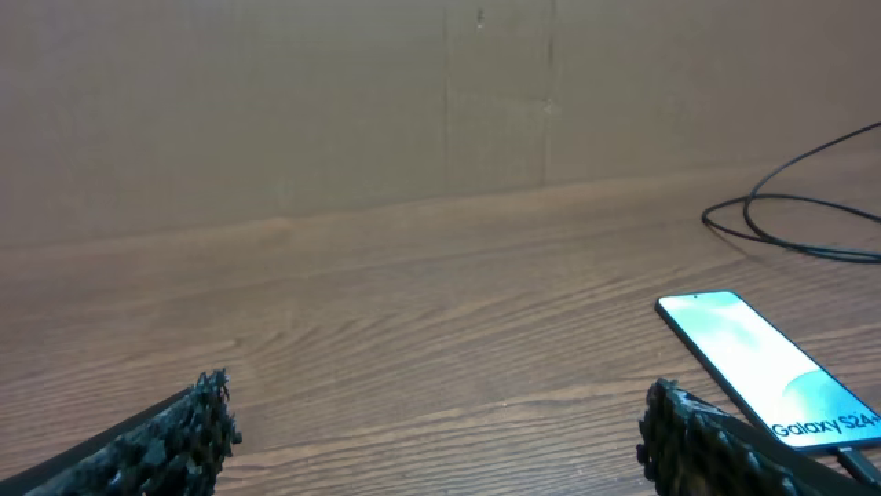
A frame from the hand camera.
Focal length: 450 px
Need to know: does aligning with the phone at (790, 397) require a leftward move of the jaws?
No.
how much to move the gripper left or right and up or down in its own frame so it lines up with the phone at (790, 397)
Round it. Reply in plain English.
To center the phone at (790, 397) on the tool axis, the gripper moves 24 centimetres to the right and 15 centimetres down.
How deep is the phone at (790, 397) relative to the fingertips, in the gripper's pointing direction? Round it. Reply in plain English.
The remaining forward travel before the fingers are even with the phone at (790, 397) is 15 centimetres.
